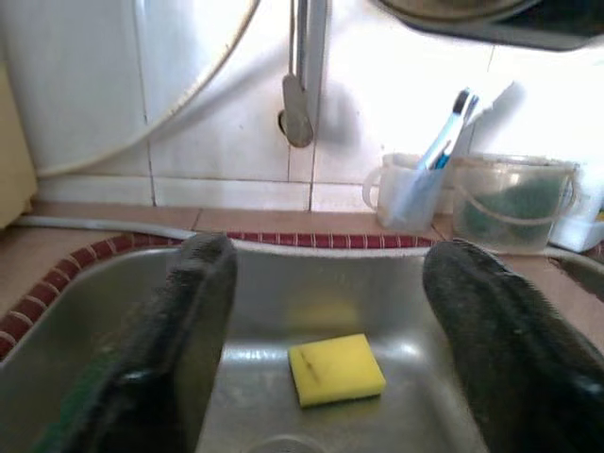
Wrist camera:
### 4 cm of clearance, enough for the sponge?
No

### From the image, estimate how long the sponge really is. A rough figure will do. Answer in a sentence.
It comes to about 10 cm.

